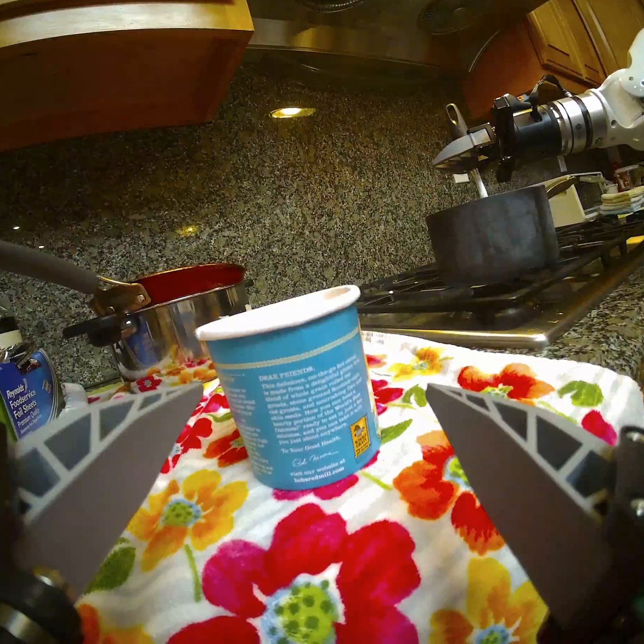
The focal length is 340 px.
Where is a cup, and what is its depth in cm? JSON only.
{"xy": [297, 385], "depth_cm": 14.5}
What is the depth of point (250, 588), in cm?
10.2
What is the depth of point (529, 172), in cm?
126.1
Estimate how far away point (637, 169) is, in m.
1.092
